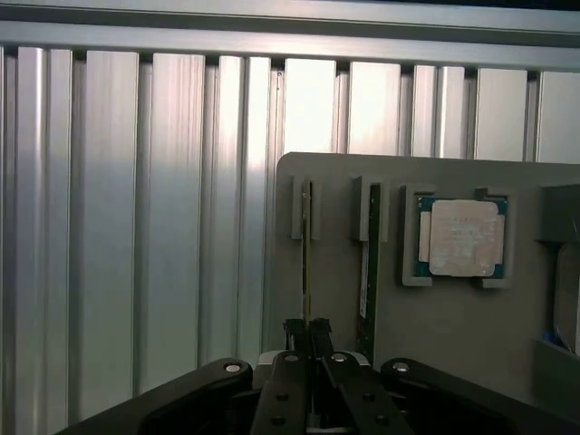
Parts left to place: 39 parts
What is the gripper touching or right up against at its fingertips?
A thin, narrow stick
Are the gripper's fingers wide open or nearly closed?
Nearly closed
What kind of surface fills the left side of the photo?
Ridged silver metal
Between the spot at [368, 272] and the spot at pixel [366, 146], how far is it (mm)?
77
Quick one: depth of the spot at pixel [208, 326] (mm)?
219
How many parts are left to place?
There are 39 parts left to place.
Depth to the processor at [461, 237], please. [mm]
200
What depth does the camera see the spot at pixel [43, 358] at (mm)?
217
